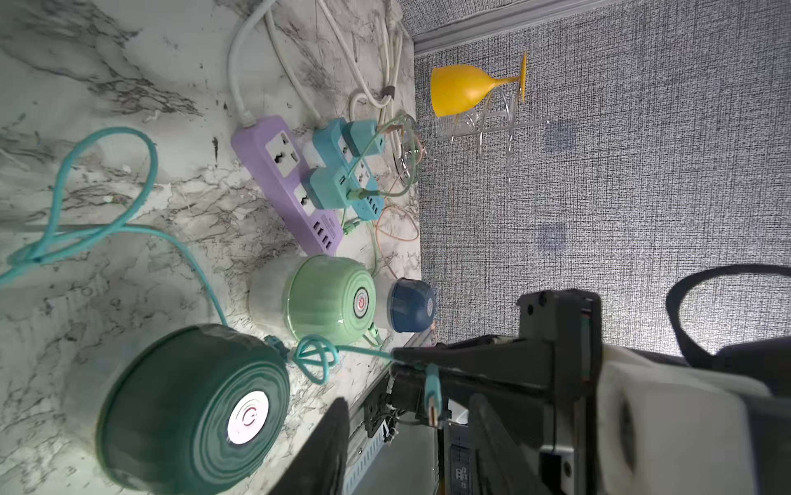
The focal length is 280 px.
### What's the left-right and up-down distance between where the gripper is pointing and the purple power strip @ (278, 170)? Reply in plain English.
The in-plane displacement between the gripper axis and the purple power strip @ (278, 170) amounts to 12.6 cm to the left and 3.1 cm up.

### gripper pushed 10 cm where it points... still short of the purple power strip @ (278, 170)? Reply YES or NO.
YES

